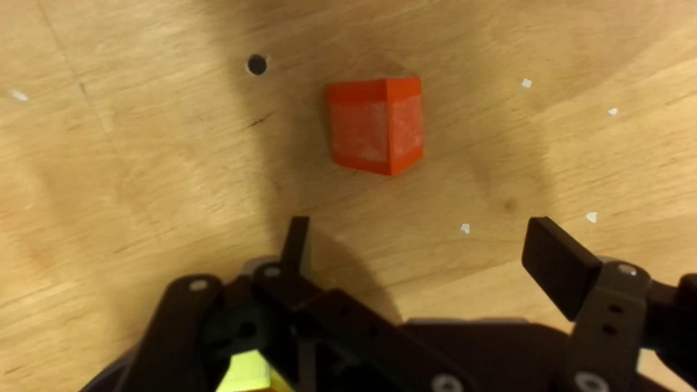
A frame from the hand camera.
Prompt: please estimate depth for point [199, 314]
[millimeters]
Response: 95 millimeters

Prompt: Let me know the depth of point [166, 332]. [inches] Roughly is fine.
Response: 3 inches

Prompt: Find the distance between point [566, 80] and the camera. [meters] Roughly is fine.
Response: 0.20 meters

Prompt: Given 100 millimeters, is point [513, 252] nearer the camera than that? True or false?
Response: false

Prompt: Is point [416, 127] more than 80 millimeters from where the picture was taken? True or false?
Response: true

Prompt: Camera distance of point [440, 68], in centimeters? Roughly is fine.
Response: 20 centimeters

